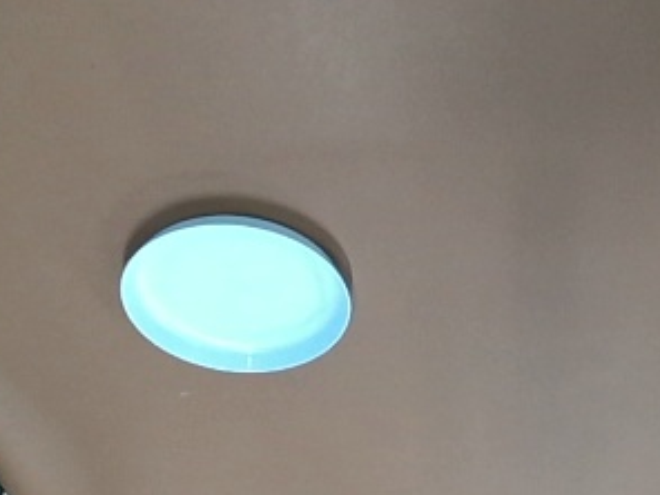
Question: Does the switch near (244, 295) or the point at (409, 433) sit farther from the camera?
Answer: point at (409, 433)

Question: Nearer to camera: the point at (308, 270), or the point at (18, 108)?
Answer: point at (18, 108)

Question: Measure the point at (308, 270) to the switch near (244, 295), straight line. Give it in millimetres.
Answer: 65

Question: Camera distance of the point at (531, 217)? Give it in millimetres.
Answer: 649

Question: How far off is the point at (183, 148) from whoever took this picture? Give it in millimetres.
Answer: 615

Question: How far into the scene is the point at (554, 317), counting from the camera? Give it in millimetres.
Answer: 735

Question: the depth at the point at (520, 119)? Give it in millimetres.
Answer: 583

